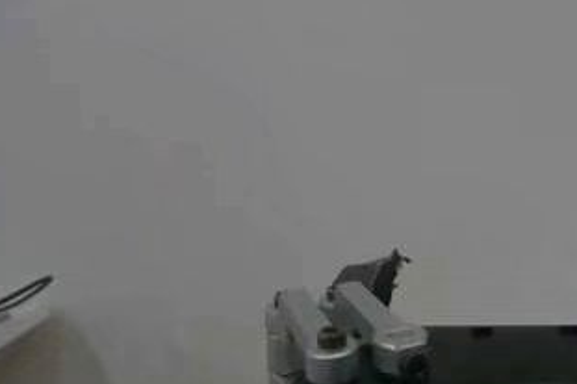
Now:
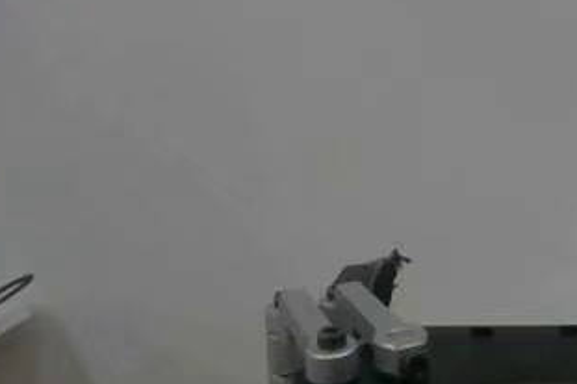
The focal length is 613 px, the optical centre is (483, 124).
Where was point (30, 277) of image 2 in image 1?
[50, 278]
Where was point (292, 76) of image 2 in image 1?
[308, 78]
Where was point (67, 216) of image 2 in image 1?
[85, 217]
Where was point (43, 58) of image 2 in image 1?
[61, 60]
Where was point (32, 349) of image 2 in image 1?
[50, 350]
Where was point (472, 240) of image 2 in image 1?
[488, 242]
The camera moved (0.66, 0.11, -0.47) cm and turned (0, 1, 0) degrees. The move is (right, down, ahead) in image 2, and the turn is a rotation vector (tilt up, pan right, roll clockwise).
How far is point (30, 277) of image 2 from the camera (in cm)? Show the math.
In image 1: (50, 278)
Lens distortion: too large to triangulate
Depth by eye ≈ 61.2 cm
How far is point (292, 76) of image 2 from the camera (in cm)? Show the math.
In image 1: (308, 78)
Lens distortion: small
Corrected for the turn = (308, 78) rotated by (0, -1, 0) degrees = (296, 78)
Parallax in x = 296 - 292 = 4 px, too small to triangulate
Depth by eye ≈ 60.4 cm
